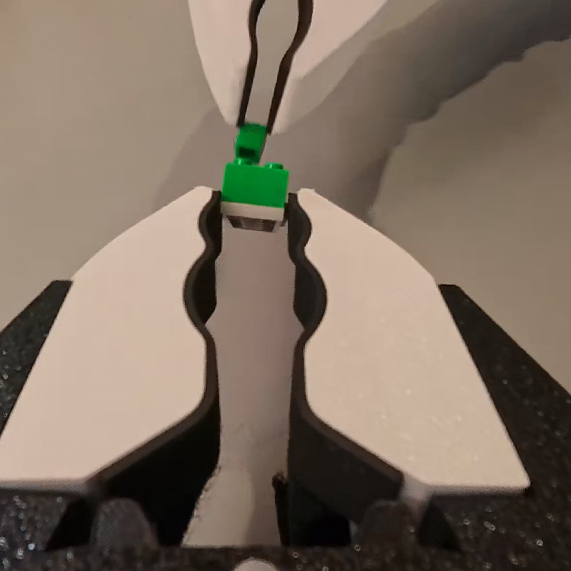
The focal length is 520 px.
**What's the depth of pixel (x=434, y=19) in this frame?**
31.2 cm.

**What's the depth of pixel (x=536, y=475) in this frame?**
6.9 cm.

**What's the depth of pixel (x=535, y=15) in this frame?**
30.9 cm.

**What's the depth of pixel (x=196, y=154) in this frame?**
25.5 cm.

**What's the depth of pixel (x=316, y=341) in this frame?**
8.5 cm.

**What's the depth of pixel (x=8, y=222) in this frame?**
23.4 cm.

